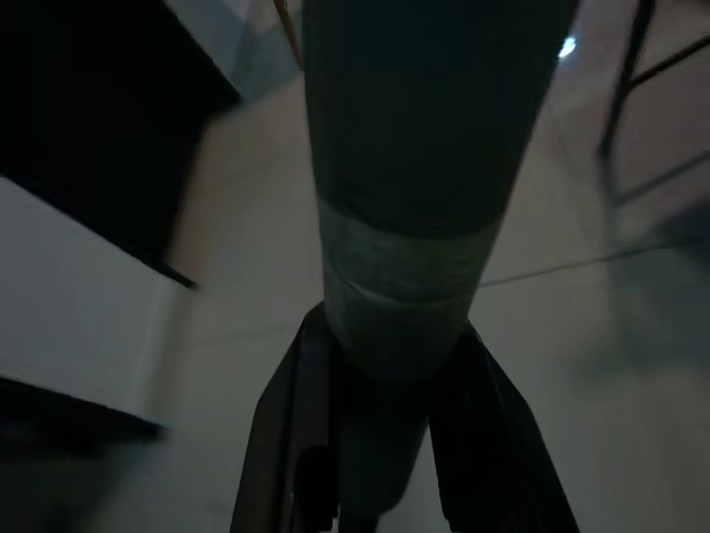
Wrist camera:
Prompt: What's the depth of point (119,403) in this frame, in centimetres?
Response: 85.1 centimetres

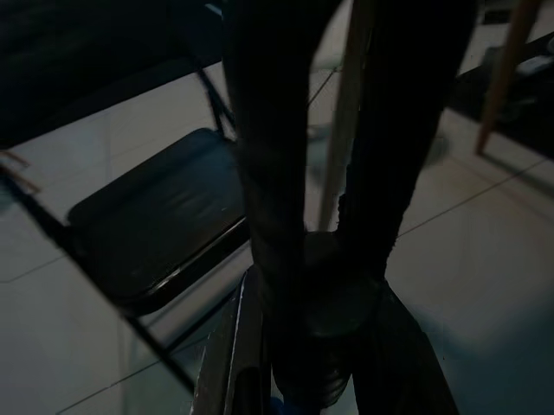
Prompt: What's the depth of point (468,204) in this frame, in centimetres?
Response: 92.7 centimetres

